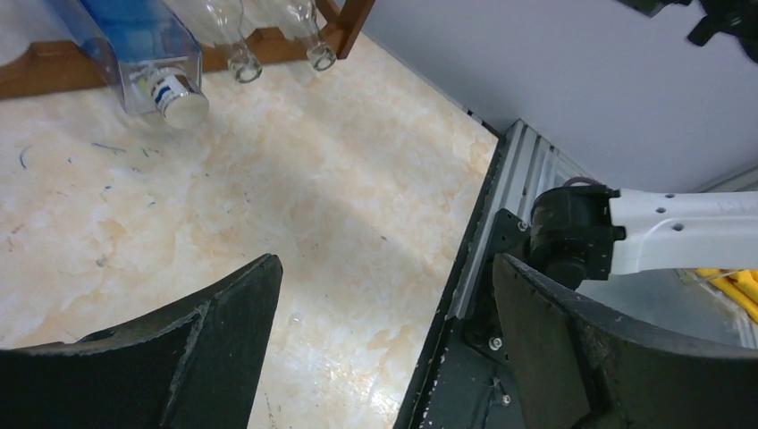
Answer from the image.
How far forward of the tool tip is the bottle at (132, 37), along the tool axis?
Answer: 0.197 m
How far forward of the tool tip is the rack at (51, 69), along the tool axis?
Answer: 0.204 m
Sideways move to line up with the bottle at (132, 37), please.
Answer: left by 0.185 m
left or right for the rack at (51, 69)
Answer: left
